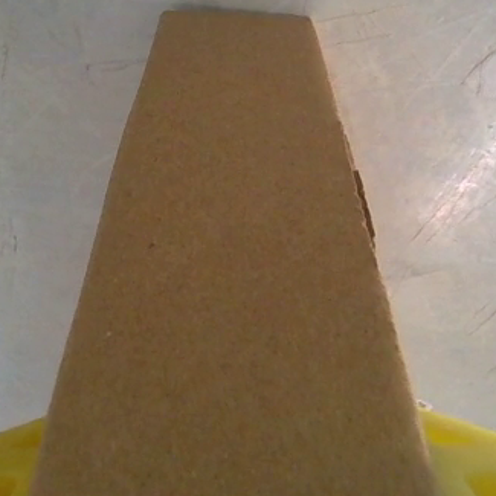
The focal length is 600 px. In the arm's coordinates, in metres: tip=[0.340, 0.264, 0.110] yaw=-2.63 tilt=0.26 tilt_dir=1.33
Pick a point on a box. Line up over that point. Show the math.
Box: pixel (237, 290)
Spot straight below the gripper: (296, 124)
Error right in the picture ≈ 0.001 m
Error up in the picture ≈ 0.030 m, ignoring height (the point only appears below the landing spot because of the viewpoint)
Picture right, in the arm's axes = (cos(yaw), sin(yaw)) = (cos(-2.63), sin(-2.63)) = (-0.872, -0.490)
Picture up, in the arm's axes = (-sin(yaw), cos(yaw)) = (0.490, -0.872)
Move = error right * picture right + error up * picture up = 0.001 * (-0.872, -0.490) + 0.030 * (0.490, -0.872) = (0.014, -0.027) m
Goal = tip + move = (0.340, 0.264) + (0.014, -0.027) = (0.354, 0.237) m
Length of the move = sqrt(0.014^2 + (-0.027)^2) = 0.030 m
Lined up already (within 0.02 m)? 0.030 >= 0.02, so no
